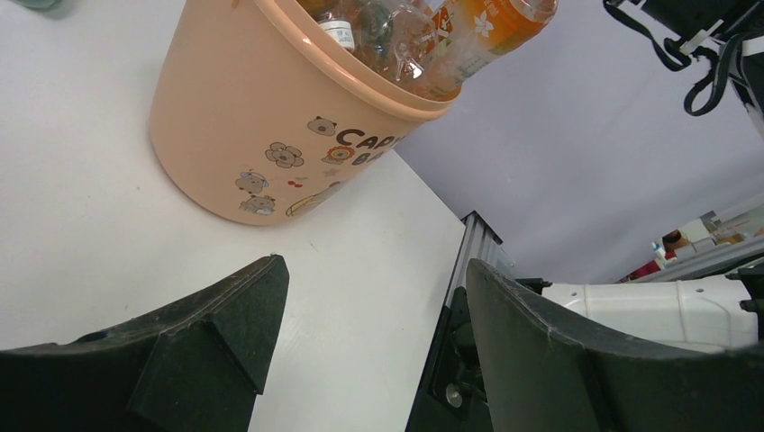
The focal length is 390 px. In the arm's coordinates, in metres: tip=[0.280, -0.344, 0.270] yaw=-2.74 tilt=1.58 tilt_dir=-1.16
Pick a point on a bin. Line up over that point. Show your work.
Bin: pixel (277, 116)
Spot straight below the gripper: (168, 404)
Error right in the picture ≈ -0.031 m, ignoring height (the point only appears right of the landing spot because of the viewpoint)
Error up in the picture ≈ 0.164 m
Picture right, in the arm's axes = (cos(yaw), sin(yaw)) = (cos(-2.74), sin(-2.74)) = (-0.920, -0.391)
Picture up, in the arm's axes = (-sin(yaw), cos(yaw)) = (0.391, -0.920)
Move = error right * picture right + error up * picture up = -0.031 * (-0.920, -0.391) + 0.164 * (0.391, -0.920) = (0.093, -0.139) m
Target = tip + move = (0.280, -0.344) + (0.093, -0.139) = (0.373, -0.483) m
Length of the move = sqrt(0.093^2 + (-0.139)^2) = 0.167 m
Already lined up (within 0.02 m)? 0.167 >= 0.02, so no
